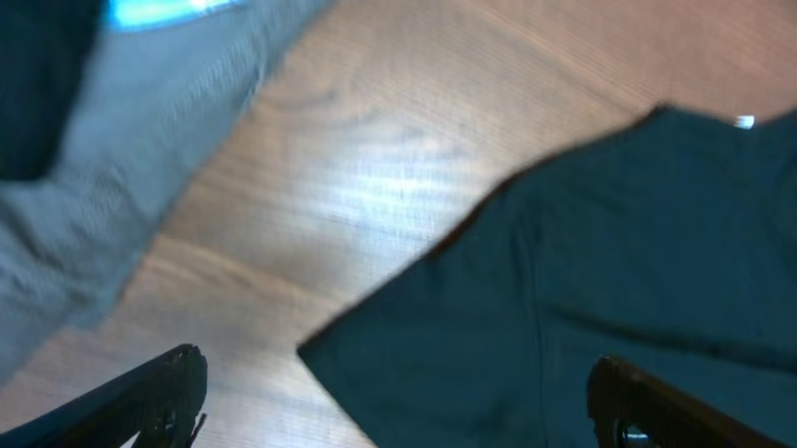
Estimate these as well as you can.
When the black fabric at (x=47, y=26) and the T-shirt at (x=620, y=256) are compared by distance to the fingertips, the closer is the black fabric.
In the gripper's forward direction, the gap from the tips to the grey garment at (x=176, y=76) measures 4.8 inches.
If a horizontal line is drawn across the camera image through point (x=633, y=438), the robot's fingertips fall above it.
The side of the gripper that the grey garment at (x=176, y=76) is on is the left.
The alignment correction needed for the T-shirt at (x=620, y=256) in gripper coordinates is 6.9 inches to the right and 3.6 inches down.
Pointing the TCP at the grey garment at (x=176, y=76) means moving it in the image up.
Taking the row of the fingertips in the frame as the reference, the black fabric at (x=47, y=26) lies above it.
